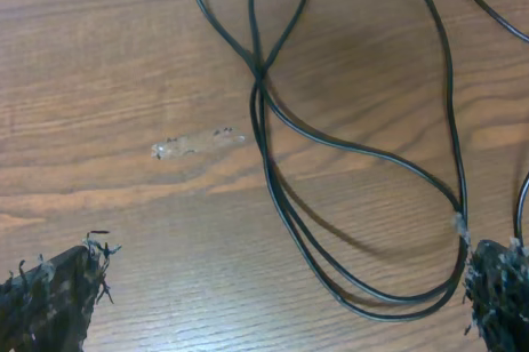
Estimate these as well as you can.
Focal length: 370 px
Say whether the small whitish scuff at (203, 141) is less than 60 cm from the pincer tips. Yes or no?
Yes
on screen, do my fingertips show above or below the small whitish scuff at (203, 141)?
Below
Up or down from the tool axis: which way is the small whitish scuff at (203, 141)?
Down
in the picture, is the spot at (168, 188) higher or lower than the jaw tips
Higher
